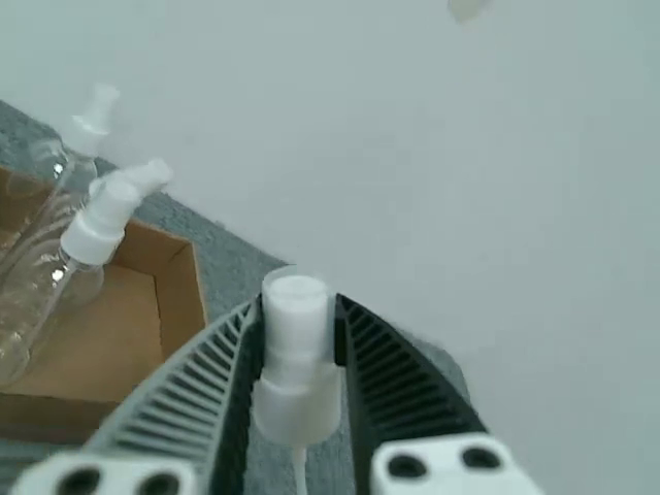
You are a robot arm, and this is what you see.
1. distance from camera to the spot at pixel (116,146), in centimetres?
About 50.8 centimetres from the camera.
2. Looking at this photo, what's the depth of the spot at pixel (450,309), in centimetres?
The depth is 72.7 centimetres.
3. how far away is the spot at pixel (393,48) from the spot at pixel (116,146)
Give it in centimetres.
Roughly 31.2 centimetres in a straight line.
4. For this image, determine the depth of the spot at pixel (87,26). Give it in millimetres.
428 millimetres.
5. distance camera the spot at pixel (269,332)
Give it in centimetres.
That's 12.6 centimetres.
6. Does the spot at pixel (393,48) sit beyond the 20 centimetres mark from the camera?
Yes.
